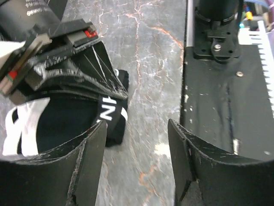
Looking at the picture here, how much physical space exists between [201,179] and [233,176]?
0.98 inches

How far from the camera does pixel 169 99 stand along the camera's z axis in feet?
0.793

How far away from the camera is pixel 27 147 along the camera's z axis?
0.205 meters

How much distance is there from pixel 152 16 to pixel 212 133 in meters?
0.245

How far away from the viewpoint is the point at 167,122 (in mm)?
227

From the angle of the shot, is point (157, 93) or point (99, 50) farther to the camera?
point (157, 93)

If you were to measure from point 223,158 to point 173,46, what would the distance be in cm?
24.8

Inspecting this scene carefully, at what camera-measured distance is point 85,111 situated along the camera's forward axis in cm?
22.0

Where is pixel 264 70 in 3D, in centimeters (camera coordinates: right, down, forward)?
(18.3, -4.9, 24.3)

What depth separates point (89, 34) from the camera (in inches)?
7.18

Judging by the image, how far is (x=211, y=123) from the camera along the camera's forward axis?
8.60 inches

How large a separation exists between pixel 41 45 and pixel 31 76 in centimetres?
2.5

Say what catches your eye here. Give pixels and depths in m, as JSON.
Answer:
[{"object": "underwear", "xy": [56, 124], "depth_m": 0.213}]

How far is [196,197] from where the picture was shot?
7.7cm

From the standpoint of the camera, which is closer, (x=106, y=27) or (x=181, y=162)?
(x=181, y=162)

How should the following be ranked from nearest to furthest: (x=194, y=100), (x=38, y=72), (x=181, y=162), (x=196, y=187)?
(x=196, y=187) < (x=181, y=162) < (x=38, y=72) < (x=194, y=100)

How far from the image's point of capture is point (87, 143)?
93 mm

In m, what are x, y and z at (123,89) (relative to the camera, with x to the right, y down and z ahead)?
(-0.022, -0.019, 0.223)
